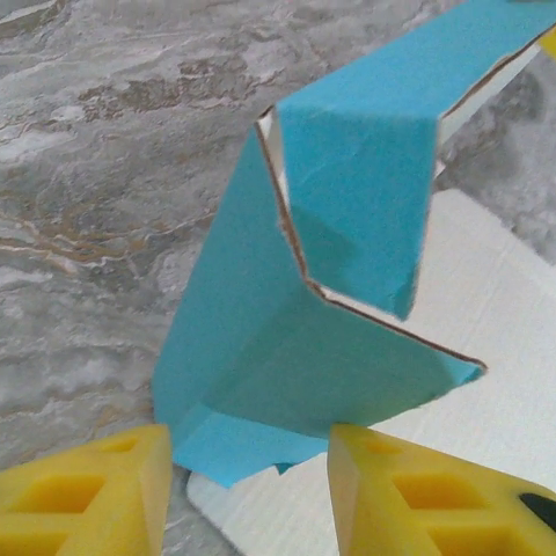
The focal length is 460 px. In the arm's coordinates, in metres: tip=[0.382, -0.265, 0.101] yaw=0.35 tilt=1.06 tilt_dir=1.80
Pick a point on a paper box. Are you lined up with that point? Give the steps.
Paper box: pixel (275, 356)
Going straight down, the gripper lands at: (198, 507)
Gap right in the picture ~ -0.001 m
Gap up in the picture ~ 0.009 m
Picture right, in the arm's axes = (cos(yaw), sin(yaw)) = (cos(0.35), sin(0.35)) = (0.939, 0.343)
Picture up, in the arm's axes = (-sin(yaw), cos(yaw)) = (-0.343, 0.939)
Move = gap right * picture right + gap up * picture up = -0.001 * (0.939, 0.343) + 0.009 * (-0.343, 0.939) = (-0.004, 0.008) m
Target = tip + move = (0.382, -0.265) + (-0.004, 0.008) = (0.378, -0.257) m
Length of the move = sqrt((-0.004)**2 + 0.008**2) = 0.009 m
Lined up (within 0.02 m)? 0.009 < 0.02, so yes
